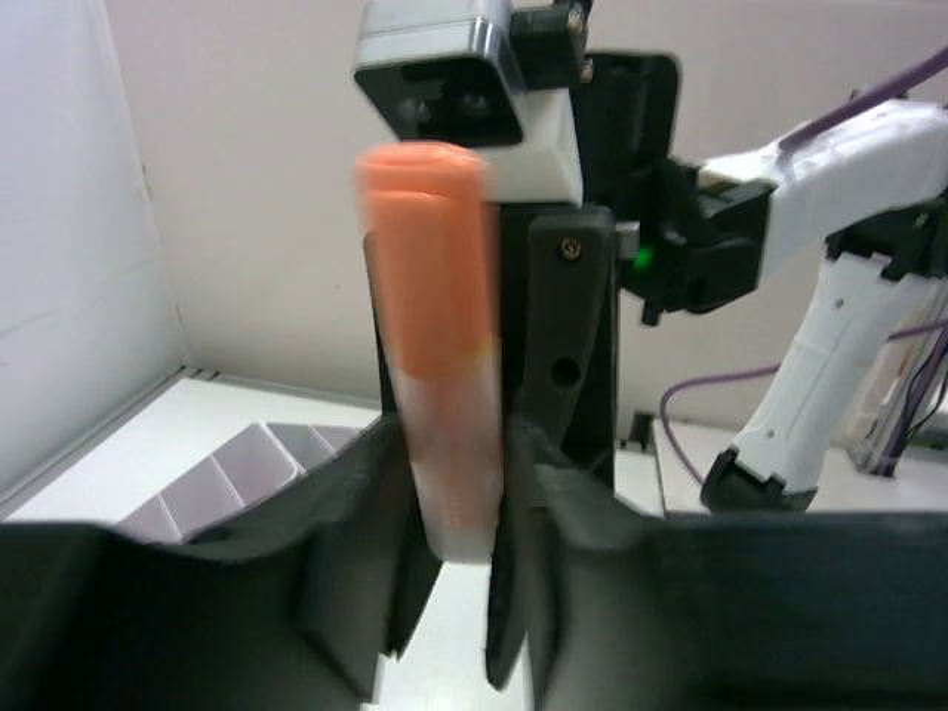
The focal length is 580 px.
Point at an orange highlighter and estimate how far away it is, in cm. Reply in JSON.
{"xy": [433, 233], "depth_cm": 10.5}
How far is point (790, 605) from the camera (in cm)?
3.1
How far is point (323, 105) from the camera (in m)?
0.726
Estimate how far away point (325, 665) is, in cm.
7.3
